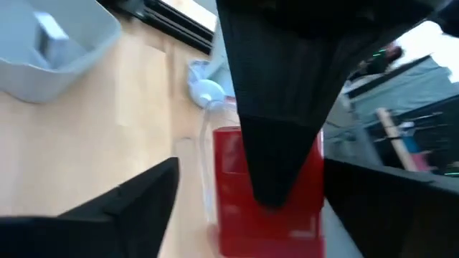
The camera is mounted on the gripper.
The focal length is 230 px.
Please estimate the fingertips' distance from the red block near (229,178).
Distance is 15mm.

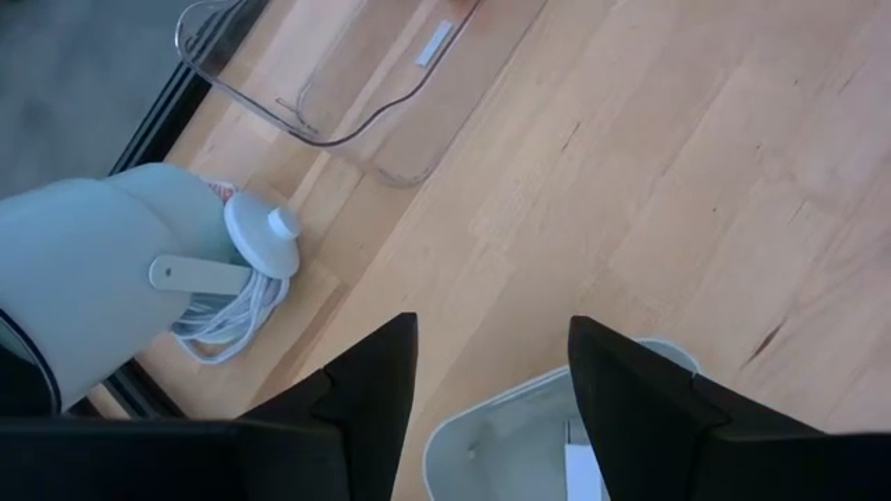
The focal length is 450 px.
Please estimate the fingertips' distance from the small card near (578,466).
Distance is 144mm.

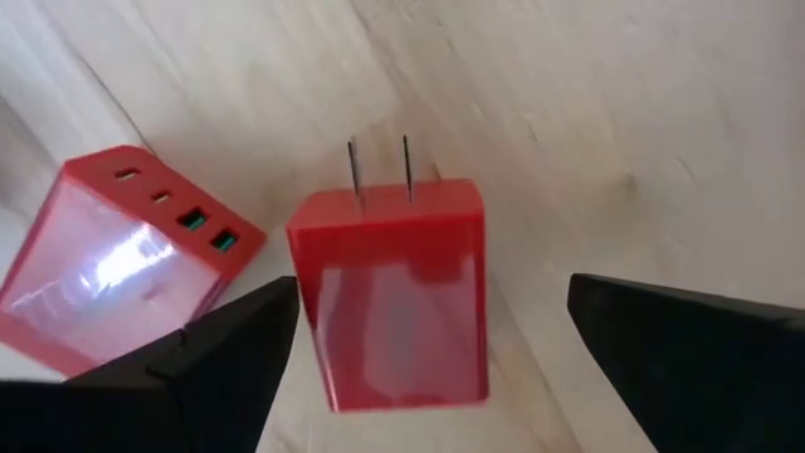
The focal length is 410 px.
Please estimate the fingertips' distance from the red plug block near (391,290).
Distance is 19mm.

